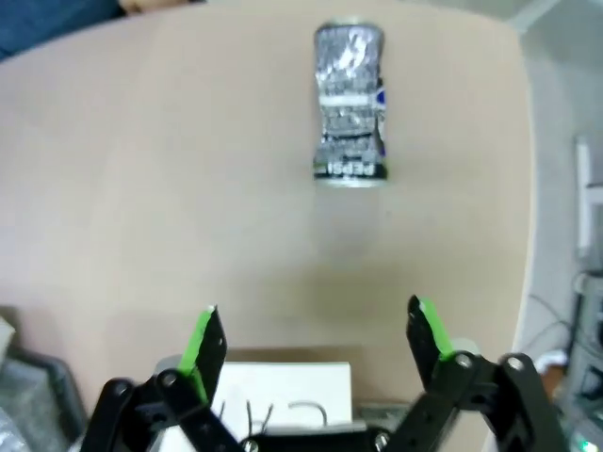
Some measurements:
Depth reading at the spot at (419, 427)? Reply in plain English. 7 cm, roughly.
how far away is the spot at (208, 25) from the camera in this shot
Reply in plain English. 24 cm or so.
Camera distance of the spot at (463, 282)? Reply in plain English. Roughly 25 cm from the viewpoint.
